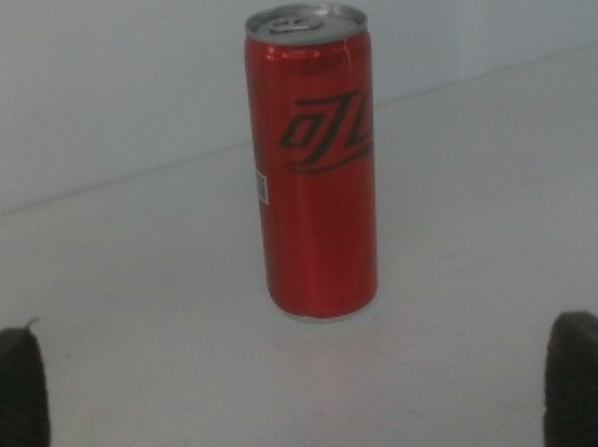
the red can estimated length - 5.9 inches
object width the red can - 2.0 inches
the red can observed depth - 12.8 inches
